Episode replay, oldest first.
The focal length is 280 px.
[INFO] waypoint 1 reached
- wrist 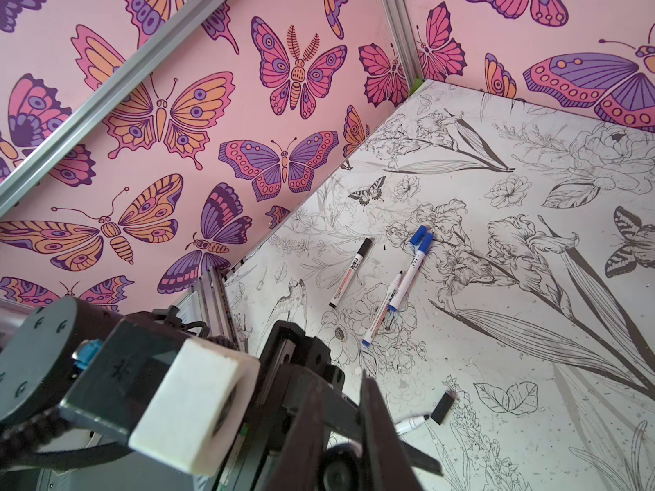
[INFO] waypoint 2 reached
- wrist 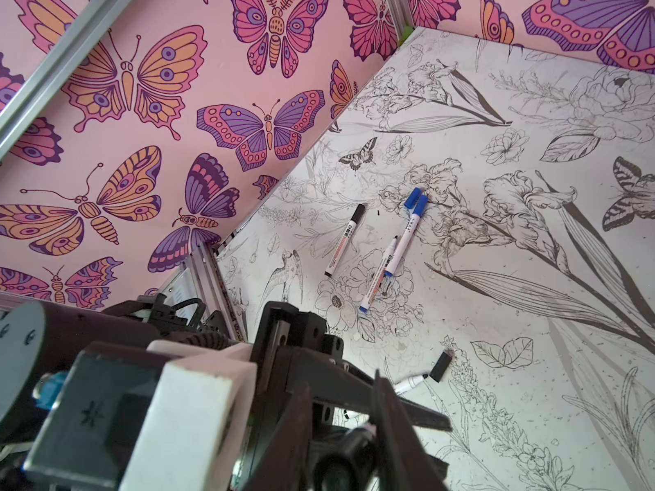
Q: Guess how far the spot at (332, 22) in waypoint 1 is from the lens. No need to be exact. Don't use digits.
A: five hundred eighty-two millimetres
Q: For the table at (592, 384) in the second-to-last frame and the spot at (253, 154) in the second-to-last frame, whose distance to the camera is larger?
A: the spot at (253, 154) in the second-to-last frame
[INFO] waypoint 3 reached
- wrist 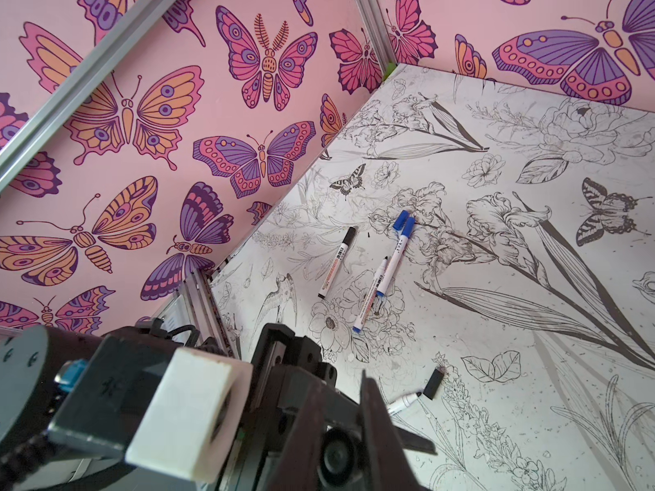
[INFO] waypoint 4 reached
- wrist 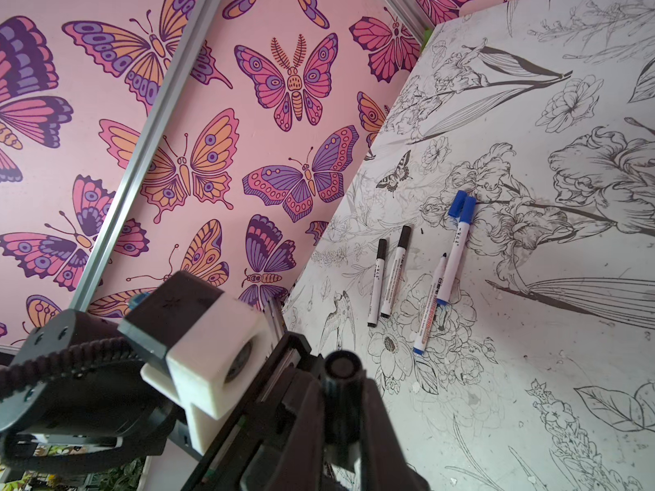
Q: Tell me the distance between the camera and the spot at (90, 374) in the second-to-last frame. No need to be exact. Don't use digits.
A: ninety millimetres
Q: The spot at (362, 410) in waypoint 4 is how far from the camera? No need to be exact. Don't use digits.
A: eighty millimetres
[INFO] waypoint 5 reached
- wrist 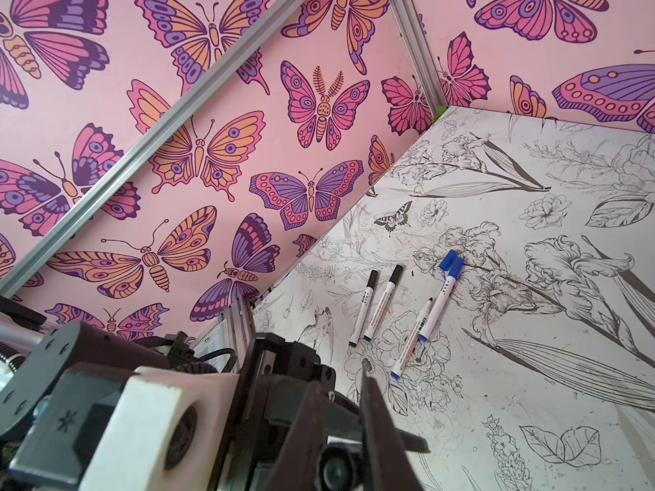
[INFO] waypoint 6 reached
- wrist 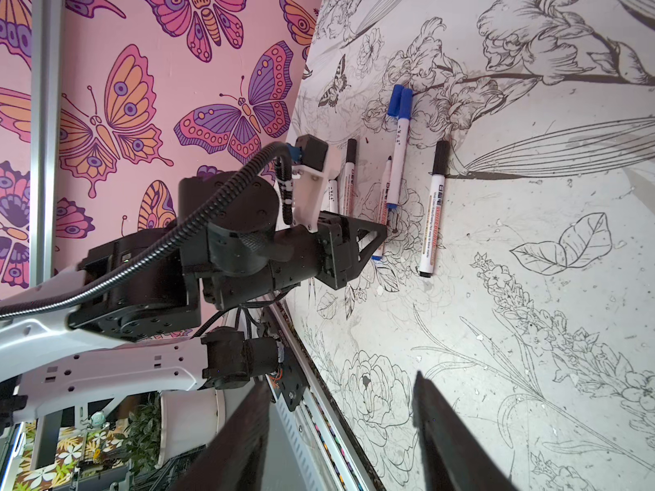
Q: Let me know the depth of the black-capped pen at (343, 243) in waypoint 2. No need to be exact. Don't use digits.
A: four hundred ninety-four millimetres
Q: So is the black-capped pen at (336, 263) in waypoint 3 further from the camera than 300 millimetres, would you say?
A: yep
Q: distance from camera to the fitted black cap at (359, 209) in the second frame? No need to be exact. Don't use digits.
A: five hundred two millimetres
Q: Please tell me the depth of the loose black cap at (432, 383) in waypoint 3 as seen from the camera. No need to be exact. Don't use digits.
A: three hundred fifty-five millimetres
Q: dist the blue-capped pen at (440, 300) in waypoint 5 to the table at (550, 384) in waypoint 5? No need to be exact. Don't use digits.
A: one hundred fifty-four millimetres
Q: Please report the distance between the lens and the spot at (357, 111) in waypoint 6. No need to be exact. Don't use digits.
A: four hundred seventeen millimetres
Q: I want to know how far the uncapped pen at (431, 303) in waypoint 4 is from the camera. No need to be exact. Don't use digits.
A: three hundred forty-seven millimetres
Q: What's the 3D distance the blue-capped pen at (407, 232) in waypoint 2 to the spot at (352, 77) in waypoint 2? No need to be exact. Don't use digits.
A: four hundred sixty-two millimetres
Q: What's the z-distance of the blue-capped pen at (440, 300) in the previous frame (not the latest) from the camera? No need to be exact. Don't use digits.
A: four hundred fifteen millimetres
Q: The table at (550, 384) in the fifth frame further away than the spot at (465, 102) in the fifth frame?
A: nope
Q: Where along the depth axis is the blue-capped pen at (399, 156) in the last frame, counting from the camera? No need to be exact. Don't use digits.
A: three hundred thirty-three millimetres
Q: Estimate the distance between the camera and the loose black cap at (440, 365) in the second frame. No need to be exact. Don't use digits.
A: three hundred forty-seven millimetres
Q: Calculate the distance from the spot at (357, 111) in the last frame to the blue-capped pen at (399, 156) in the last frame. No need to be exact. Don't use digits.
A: one hundred thirty millimetres
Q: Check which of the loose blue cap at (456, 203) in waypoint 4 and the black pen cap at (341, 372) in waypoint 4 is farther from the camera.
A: the loose blue cap
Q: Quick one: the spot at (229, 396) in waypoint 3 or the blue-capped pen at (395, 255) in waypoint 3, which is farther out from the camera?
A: the blue-capped pen at (395, 255) in waypoint 3
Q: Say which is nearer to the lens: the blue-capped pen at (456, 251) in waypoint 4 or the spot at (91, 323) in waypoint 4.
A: the spot at (91, 323) in waypoint 4
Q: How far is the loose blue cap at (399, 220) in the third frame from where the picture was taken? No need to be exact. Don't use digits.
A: four hundred seventy-six millimetres
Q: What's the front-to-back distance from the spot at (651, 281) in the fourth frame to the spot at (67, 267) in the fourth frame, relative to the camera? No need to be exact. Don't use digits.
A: three hundred eighty-three millimetres
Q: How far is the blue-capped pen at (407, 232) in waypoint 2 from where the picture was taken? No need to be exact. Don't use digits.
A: four hundred thirty-four millimetres
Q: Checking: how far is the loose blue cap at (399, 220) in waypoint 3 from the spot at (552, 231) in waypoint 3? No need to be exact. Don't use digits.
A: two hundred fifteen millimetres
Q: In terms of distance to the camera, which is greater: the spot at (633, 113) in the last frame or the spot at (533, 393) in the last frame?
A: the spot at (533, 393) in the last frame
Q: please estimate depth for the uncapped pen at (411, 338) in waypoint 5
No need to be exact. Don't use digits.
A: four hundred ten millimetres
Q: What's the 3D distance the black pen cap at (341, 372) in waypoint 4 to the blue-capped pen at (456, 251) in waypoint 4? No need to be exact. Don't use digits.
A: three hundred seven millimetres
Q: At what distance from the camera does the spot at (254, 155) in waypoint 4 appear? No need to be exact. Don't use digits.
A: six hundred seventeen millimetres
